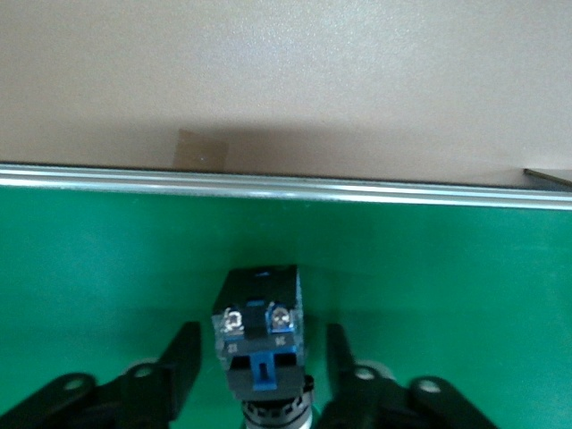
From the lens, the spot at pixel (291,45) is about 7 inches away.
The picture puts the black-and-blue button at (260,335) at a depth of 5 inches.
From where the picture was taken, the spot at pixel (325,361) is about 6 inches away.
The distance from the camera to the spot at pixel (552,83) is 7 inches.
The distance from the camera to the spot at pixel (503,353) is 6 inches.
